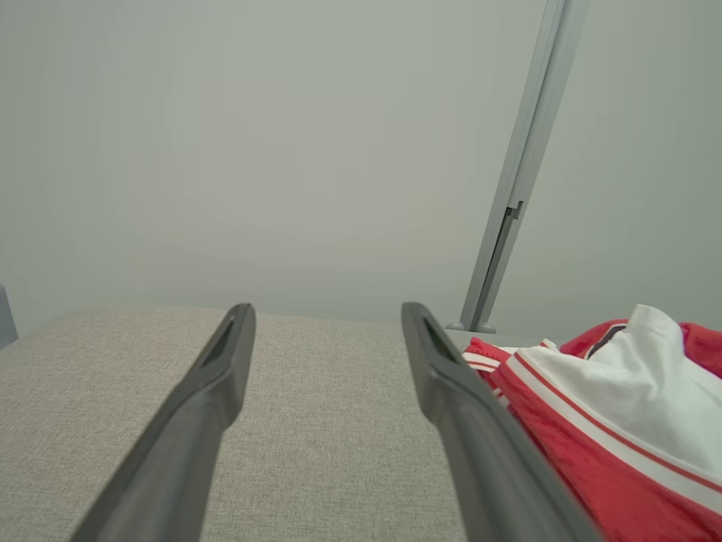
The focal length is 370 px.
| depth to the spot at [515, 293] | 77.3 cm. |
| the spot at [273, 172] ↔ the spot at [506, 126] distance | 40.4 cm. |
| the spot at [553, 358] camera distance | 27.5 cm. |
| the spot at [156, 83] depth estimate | 54.8 cm. |
